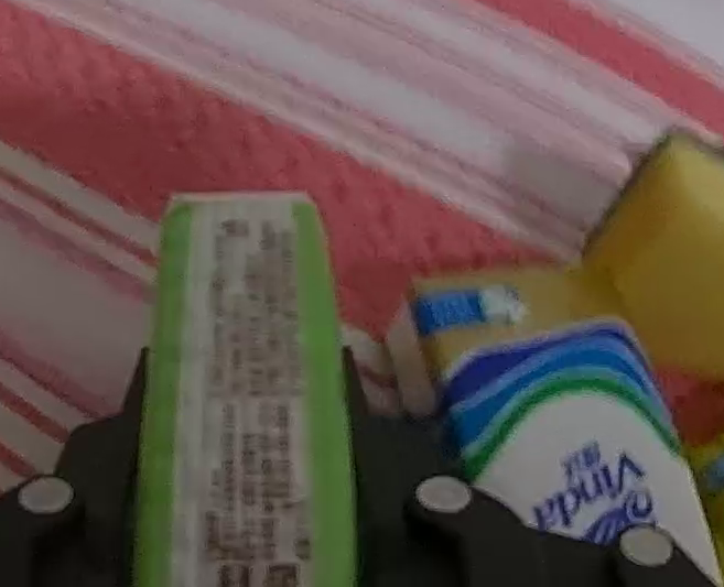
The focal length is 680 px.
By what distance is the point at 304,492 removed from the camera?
8.1cm

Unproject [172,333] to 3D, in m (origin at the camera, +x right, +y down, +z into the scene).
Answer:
(-0.027, 0.006, 0.095)

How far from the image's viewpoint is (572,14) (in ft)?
1.022

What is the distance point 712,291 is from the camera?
156mm

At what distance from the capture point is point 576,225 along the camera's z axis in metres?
0.227

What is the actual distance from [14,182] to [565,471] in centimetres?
15.9

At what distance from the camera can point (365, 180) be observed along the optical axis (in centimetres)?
21.2

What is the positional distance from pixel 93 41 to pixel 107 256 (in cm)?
9.2

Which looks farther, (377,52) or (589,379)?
(377,52)

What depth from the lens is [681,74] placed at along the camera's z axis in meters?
0.308

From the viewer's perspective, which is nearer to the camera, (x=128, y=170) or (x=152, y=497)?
(x=152, y=497)

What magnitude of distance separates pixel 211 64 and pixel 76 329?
112mm

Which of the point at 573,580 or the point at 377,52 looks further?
the point at 377,52

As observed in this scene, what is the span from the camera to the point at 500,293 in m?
0.149

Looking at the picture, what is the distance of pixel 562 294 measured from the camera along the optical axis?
0.498 feet

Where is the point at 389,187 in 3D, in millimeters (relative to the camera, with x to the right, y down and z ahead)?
(9, -33, 213)

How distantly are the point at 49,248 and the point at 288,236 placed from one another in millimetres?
90

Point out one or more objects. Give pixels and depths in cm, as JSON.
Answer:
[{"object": "small green-edged tissue pack", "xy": [246, 438], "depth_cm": 8.5}, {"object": "white-and-blue tissue pack", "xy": [585, 460], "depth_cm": 12.1}]
